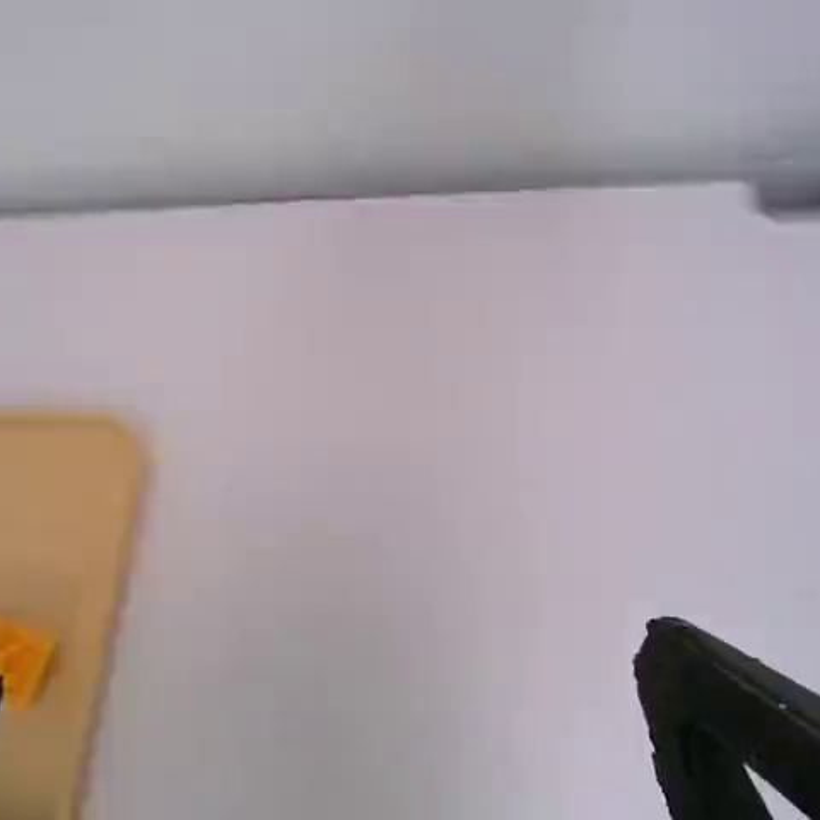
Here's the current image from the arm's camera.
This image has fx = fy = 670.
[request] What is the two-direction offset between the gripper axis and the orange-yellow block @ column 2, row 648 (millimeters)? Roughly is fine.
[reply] 142 left; 154 down
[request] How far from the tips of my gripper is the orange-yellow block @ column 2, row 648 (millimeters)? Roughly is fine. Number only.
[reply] 260
